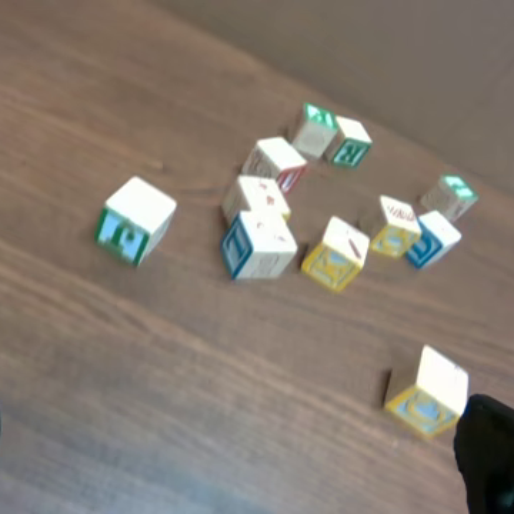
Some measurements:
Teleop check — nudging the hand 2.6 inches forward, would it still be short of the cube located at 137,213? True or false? True
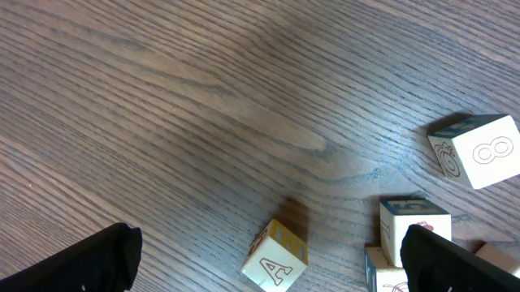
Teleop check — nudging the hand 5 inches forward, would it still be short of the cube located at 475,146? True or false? False
